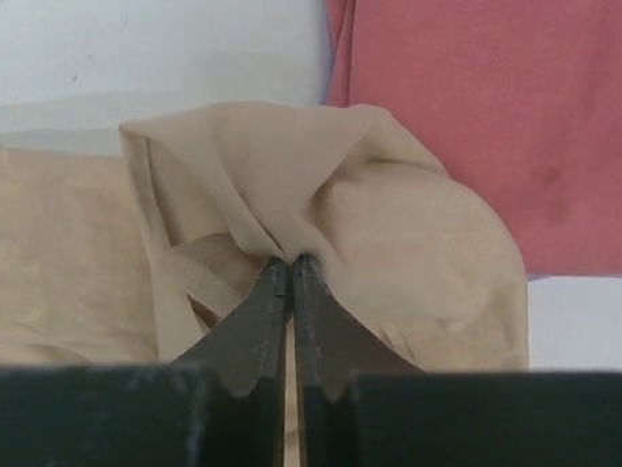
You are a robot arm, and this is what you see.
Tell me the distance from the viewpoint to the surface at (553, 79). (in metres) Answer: 0.293 metres
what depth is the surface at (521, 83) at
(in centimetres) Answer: 29.1 centimetres
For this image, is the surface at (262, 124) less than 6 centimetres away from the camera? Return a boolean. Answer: false
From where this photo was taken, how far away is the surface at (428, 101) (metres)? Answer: 0.284 metres
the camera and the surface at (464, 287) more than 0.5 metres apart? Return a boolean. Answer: false
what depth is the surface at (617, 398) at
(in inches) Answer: 1.3 inches
